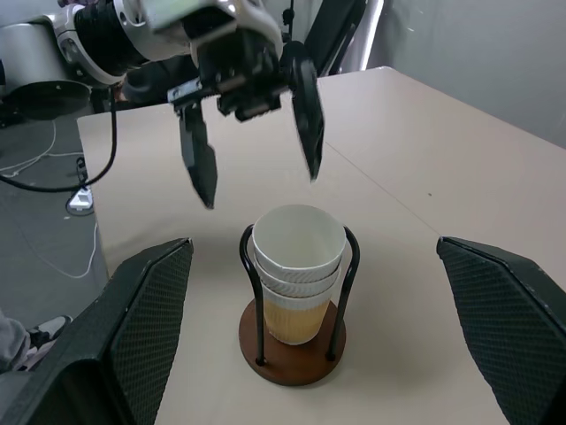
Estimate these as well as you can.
I'd like the distance from the camera to the surface at [15, 80]. Reply in plain English. About 10.5 inches.
need distance the surface at [168, 325] to the surface at [199, 128]
Reply in plain English. That's roughly 7.4 inches.
What's the z-distance of the surface at [168, 325] from the camera? Reply in plain English. It's 3.2 inches away.
The surface at [340, 387] or the surface at [199, 128], which one's closer? Reply in plain English. The surface at [199, 128] is closer.
Tell me the depth offset from the surface at [131, 374] to the surface at [54, 84]. Reply in plain English. My estimate is 8.4 inches.
how far between the surface at [131, 374] and the surface at [340, 387]
Reply in plain English. 10.5 inches
Looking at this photo, what's the depth of the surface at [394, 366]? Reply in plain English. Somewhere near 12.1 inches.
